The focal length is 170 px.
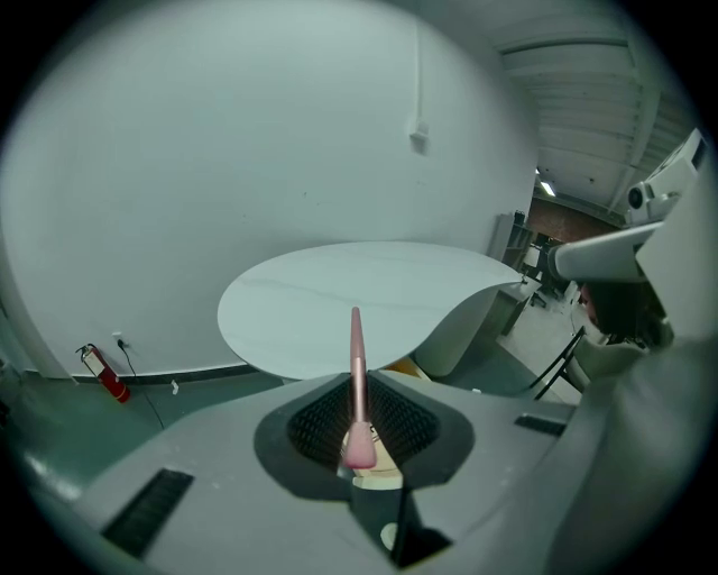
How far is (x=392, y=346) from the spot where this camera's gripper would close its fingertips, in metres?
0.160

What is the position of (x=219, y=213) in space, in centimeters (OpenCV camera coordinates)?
(-52.8, -28.5, 50.9)

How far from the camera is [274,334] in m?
0.261

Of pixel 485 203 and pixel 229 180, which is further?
pixel 485 203

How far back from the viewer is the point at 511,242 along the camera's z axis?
1208mm

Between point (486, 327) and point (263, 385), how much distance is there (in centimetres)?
192.6

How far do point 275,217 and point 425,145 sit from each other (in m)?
0.817

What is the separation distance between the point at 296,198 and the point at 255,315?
20.42 inches

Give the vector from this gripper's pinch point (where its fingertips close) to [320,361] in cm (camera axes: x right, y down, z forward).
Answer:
(-6.1, 4.9, 11.5)

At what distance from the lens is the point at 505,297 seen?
3.972 ft

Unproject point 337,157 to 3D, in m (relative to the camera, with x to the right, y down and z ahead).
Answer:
(-0.085, -0.534, 0.588)

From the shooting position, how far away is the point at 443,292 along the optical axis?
424mm

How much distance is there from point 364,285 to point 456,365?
3.670 feet

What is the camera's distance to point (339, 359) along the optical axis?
22.9 centimetres

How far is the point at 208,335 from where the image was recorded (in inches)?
27.27

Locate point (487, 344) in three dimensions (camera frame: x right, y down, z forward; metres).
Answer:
(1.171, 0.504, 1.274)

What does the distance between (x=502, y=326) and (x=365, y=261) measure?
5.211 feet

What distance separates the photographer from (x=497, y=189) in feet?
3.376

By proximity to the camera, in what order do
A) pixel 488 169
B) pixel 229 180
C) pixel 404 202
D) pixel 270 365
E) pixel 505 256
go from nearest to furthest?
pixel 270 365 < pixel 229 180 < pixel 404 202 < pixel 488 169 < pixel 505 256

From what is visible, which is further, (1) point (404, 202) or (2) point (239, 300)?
(1) point (404, 202)

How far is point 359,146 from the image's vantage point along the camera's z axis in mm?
593

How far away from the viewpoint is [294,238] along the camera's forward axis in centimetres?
68.0

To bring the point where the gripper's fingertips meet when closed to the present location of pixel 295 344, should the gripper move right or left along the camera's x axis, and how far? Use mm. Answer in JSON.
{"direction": "left", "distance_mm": 105}

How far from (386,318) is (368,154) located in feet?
2.327

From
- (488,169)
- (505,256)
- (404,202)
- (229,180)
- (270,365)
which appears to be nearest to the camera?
(270,365)

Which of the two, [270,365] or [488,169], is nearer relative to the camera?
[270,365]

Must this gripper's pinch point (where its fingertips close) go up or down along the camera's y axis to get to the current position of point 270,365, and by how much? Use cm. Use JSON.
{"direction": "down", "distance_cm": 5.3}
